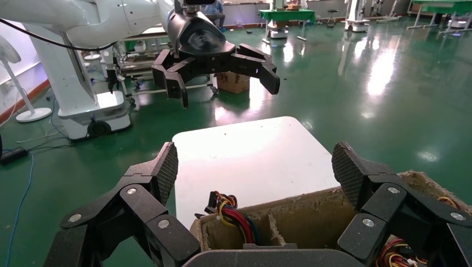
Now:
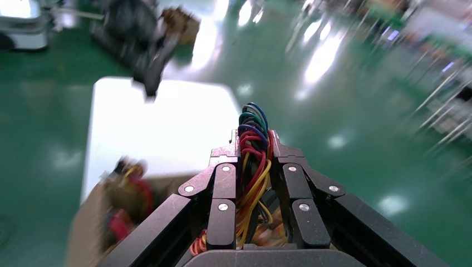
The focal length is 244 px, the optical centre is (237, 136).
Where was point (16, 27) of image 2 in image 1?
[109, 114]
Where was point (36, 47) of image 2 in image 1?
[124, 126]
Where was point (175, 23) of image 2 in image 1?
[227, 76]
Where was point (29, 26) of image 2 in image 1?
[118, 111]
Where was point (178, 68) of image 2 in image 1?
[238, 114]
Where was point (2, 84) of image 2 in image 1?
[103, 161]
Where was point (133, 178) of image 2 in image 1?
[229, 208]
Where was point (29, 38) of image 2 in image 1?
[119, 121]
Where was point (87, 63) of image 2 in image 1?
[162, 129]
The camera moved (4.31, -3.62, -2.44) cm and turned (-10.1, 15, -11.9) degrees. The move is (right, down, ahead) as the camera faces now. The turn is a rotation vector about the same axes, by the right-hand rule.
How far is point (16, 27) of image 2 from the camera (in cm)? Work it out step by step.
Match in image 1: (109, 114)
Lens distortion: small
With the camera's turn undone = (109, 114) rotated by (10.1, -15, 11.9) degrees = (18, 19)
Shift in y = 19 - 27 = -8 px, too small to triangulate
Depth ≈ 181.0 cm
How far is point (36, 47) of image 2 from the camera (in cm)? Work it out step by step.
Match in image 1: (124, 126)
Lens distortion: small
With the camera's turn undone = (124, 126) rotated by (10.1, -15, 11.9) degrees = (38, 40)
Shift in y = 40 - 47 = -7 px, too small to triangulate
Depth ≈ 197.6 cm
